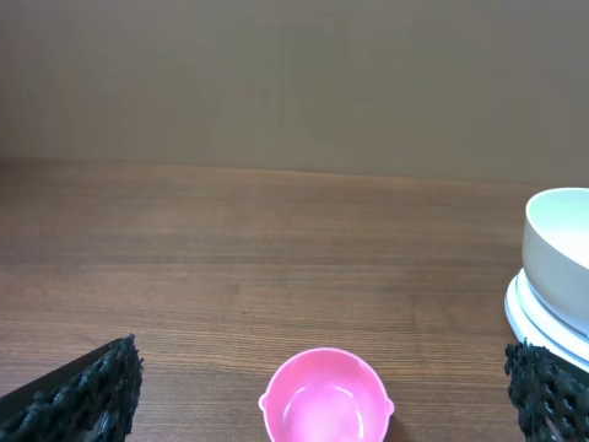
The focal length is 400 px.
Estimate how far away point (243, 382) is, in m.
0.28
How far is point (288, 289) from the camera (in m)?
0.38
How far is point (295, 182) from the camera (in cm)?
58.6
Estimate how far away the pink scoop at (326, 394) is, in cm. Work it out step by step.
Actual size ≈ 7.6 cm
Opposite edges: (264, 394), (385, 394)
Apparent size = 385 − 264 = 121 px
Depth = focal length × actual size / apparent size = 400 × 7.6 / 121 = 25.1 cm
